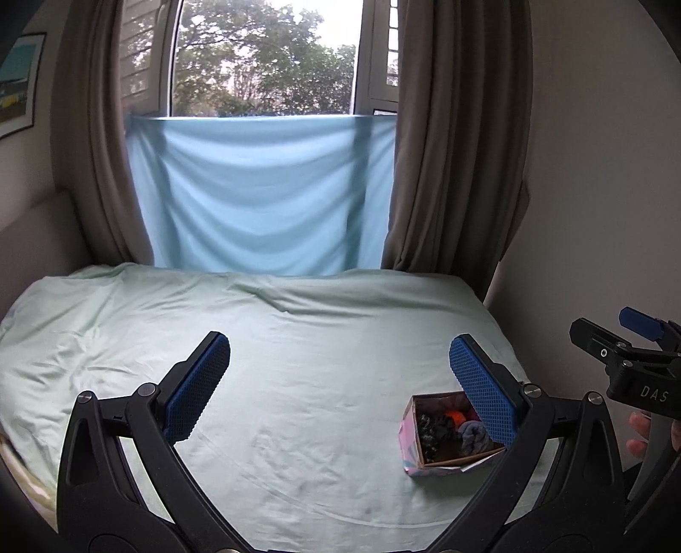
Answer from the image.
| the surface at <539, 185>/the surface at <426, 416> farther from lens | the surface at <539, 185> |
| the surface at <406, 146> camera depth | 0.739 meters |
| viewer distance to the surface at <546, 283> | 0.664 meters |
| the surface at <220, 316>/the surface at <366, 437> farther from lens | the surface at <220, 316> |
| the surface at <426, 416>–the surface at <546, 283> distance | 0.608 meters |
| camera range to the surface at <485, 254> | 0.932 meters |
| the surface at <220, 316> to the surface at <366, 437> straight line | 0.548 meters |
